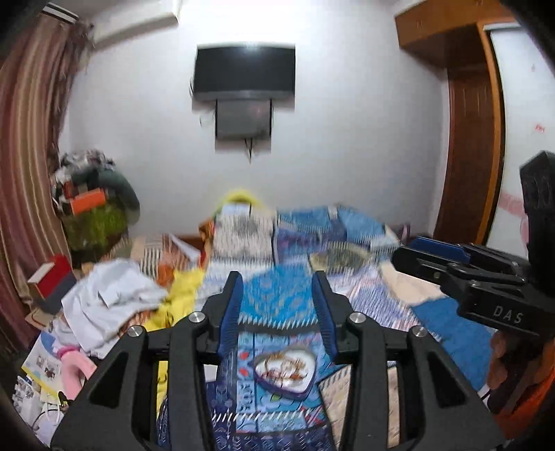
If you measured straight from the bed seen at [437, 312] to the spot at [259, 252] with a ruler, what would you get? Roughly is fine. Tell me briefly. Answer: ~58 centimeters
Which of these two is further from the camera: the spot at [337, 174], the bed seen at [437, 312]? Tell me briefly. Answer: Probably the spot at [337, 174].
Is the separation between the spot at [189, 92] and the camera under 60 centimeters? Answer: no
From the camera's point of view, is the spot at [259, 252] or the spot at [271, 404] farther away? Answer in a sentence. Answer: The spot at [259, 252] is the farther one.
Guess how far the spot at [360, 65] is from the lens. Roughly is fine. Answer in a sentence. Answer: It's about 134 centimeters away.
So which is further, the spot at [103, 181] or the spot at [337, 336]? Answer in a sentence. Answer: The spot at [103, 181] lies farther out.
